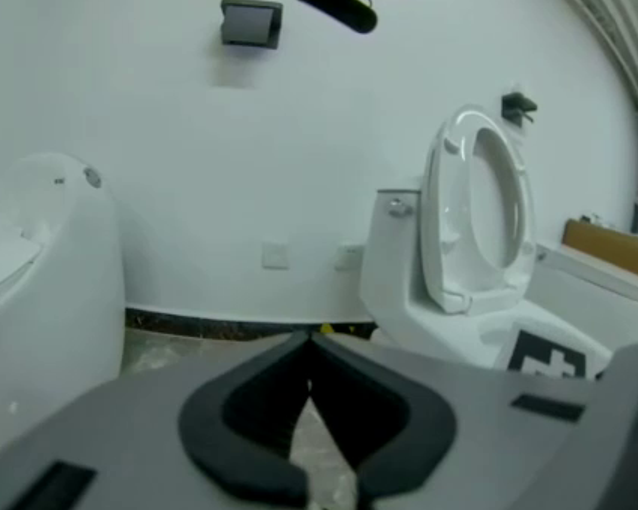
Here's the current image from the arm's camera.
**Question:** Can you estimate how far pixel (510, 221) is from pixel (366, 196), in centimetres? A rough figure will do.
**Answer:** 41

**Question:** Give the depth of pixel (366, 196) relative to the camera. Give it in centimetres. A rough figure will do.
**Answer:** 70

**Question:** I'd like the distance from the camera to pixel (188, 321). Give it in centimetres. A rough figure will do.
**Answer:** 69

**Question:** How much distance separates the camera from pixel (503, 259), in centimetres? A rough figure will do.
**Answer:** 46

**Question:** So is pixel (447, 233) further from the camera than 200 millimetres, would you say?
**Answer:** yes

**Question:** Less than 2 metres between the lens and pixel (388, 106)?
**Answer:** yes

